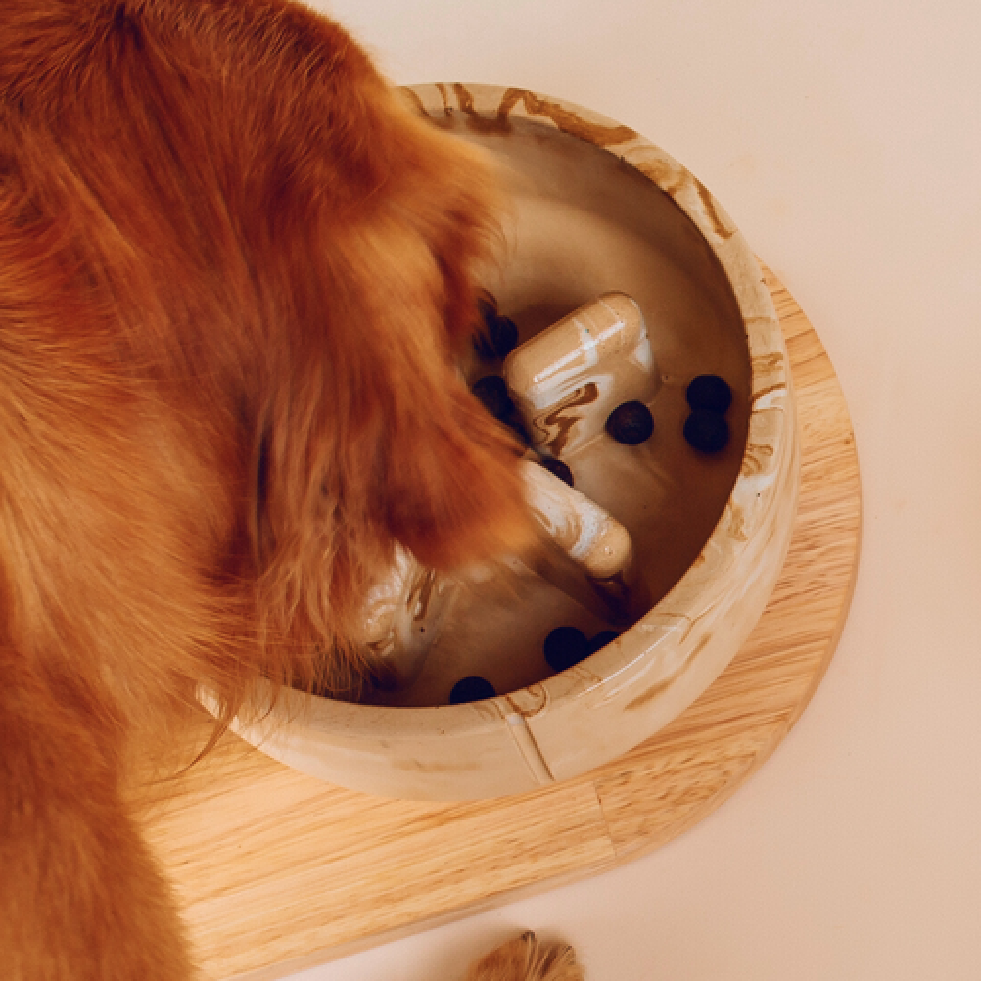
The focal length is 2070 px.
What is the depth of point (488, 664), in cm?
58.8
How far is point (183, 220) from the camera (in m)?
0.45
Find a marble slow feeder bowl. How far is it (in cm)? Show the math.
Position in the image: (649, 488)
Endpoints: (498, 795), (672, 163)
Span in pixels = sqrt((672 - 498)^2 + (795 - 163)^2) = 656 px
Real span: about 17.7 cm
Depth = focal length * real span / span in pixels = 2070 * 17.7 / 656 = 55.9 cm
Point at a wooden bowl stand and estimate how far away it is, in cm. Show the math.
Position in the image: (476, 858)
Endpoints: (200, 954), (854, 562)
Span in pixels = sqrt((854 - 200)^2 + (954 - 562)^2) = 762 px
Real span: about 22.7 cm
Depth = focal length * real span / span in pixels = 2070 * 22.7 / 762 = 61.7 cm
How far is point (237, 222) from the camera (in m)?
0.46
